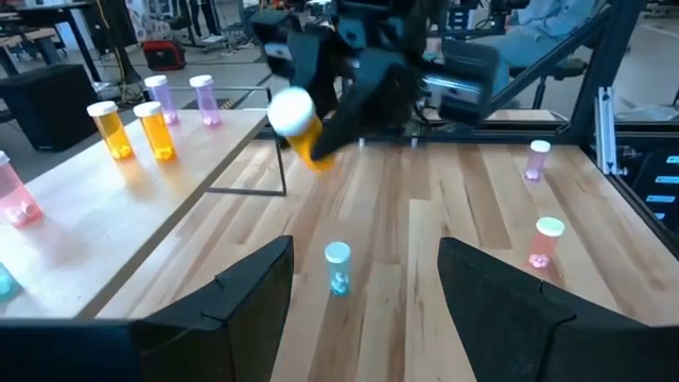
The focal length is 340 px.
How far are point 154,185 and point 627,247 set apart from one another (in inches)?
22.07

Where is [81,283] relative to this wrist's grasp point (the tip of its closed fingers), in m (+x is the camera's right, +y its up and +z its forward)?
(-0.192, -0.044, 0.128)

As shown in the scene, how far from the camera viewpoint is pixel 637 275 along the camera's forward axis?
39.3 cm

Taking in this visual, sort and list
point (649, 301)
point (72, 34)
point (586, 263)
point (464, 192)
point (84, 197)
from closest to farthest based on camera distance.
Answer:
1. point (84, 197)
2. point (649, 301)
3. point (586, 263)
4. point (464, 192)
5. point (72, 34)

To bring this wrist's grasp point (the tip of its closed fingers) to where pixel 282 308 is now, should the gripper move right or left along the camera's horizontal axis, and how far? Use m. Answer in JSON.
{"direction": "left", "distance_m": 0.026}

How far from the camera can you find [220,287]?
7.0 centimetres

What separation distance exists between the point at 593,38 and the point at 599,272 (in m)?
0.405

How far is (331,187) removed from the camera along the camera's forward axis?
0.590 meters

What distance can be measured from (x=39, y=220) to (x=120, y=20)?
5.095 metres

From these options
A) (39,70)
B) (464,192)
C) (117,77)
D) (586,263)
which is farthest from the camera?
(117,77)

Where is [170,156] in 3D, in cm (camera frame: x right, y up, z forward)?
(-19.3, 4.2, 38.4)

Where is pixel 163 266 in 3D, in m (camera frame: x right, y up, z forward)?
(-0.238, -0.098, 0.457)

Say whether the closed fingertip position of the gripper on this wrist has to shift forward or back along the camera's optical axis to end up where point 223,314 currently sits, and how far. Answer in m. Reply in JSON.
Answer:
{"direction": "back", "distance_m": 0.050}

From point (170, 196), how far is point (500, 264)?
1.023 ft

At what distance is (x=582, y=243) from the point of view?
0.441 meters

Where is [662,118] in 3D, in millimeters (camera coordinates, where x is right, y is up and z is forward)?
(635, 149, 673)

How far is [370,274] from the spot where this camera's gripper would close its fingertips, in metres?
0.324

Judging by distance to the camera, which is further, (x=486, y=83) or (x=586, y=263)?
(x=586, y=263)

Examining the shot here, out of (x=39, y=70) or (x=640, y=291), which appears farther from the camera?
(x=39, y=70)

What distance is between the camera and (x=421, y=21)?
225 mm

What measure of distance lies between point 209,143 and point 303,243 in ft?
0.589

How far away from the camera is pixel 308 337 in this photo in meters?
0.357

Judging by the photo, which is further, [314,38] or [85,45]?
[85,45]

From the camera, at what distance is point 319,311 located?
1.259 feet

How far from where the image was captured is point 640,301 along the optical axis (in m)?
0.364

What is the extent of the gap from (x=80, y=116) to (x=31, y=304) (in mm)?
3460

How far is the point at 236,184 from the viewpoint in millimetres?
618
